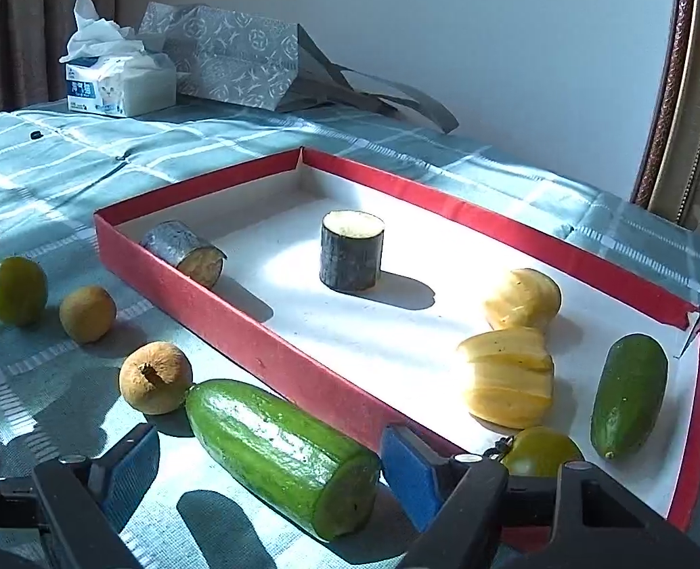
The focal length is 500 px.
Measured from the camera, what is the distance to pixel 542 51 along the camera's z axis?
2.112 feet

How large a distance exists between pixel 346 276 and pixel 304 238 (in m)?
0.06

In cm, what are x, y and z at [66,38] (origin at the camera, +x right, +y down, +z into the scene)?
(-64.5, -60.1, 96.5)

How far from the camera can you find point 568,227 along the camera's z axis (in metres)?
0.41

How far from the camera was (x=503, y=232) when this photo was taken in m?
0.32

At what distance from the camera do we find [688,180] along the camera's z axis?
0.53 metres

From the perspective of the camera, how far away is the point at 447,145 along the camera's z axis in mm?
574

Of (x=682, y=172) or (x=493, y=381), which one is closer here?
(x=493, y=381)

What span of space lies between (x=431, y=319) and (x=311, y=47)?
1.439 ft

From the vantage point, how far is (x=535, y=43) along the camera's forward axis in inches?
25.38

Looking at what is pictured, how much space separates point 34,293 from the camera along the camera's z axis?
0.686 ft

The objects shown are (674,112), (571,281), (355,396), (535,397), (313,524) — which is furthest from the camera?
(674,112)

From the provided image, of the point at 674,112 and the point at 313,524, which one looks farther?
the point at 674,112

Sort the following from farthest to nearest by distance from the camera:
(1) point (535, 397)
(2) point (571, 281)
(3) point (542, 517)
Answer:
(2) point (571, 281) > (1) point (535, 397) > (3) point (542, 517)

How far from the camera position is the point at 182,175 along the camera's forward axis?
0.40m

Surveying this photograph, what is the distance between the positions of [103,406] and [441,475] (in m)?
0.15

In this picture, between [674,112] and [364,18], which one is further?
[364,18]

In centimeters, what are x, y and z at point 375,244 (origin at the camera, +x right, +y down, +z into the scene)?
(1.3, -2.0, 26.1)

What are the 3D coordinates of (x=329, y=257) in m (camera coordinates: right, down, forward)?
(-0.011, -0.014, 0.265)

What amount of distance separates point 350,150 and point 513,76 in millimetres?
353

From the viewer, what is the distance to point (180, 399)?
0.18 meters

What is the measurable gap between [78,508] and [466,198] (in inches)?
16.37

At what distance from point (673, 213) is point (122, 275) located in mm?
630
